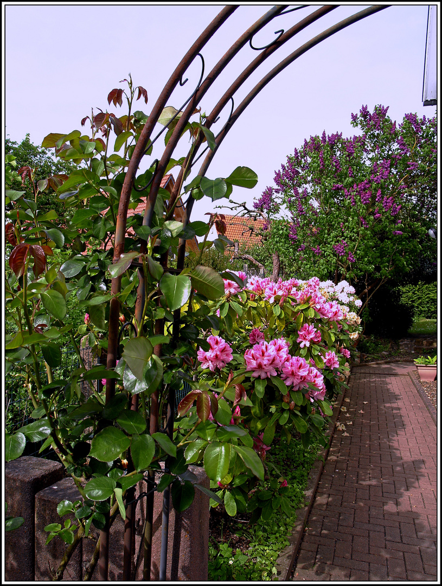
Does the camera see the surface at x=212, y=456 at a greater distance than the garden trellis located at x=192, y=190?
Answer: No.
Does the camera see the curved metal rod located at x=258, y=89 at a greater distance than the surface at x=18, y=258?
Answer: Yes.
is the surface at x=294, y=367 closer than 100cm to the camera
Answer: No.
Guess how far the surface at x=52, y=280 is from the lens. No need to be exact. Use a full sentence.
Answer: Along the camera's viewing axis, the surface at x=52, y=280 is 1.02m out.
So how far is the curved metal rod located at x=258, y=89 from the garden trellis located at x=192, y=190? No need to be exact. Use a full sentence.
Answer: The actual distance between the curved metal rod located at x=258, y=89 and the garden trellis located at x=192, y=190 is close to 0.29m.
